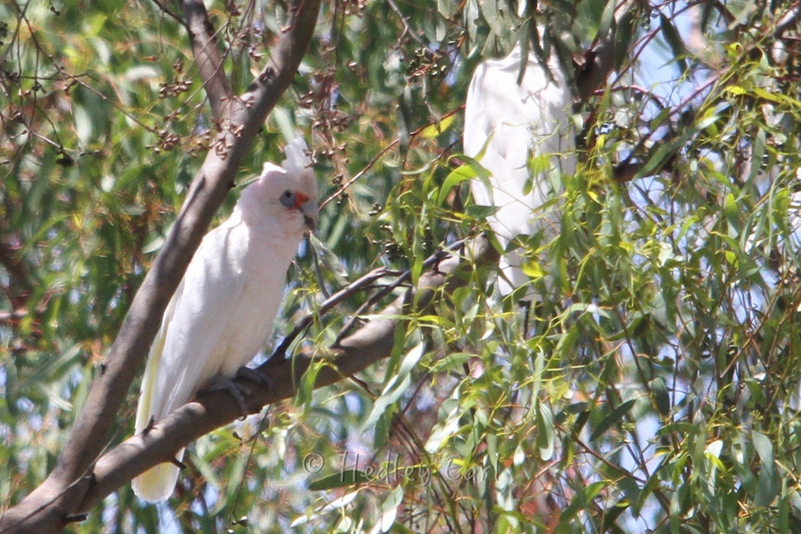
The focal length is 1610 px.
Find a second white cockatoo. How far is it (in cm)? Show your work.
Location: (228, 298)
Opposite edges: (132, 484), (305, 144)
Apparent size = sqrt((305 - 132)^2 + (484 - 144)^2) = 381 px
Actual size ≈ 39.0 cm
Distance = focal length * actual size / apparent size = 1610 * 39.0 / 381 = 164.8 cm
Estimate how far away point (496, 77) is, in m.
1.64
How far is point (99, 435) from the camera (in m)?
1.39
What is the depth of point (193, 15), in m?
1.56
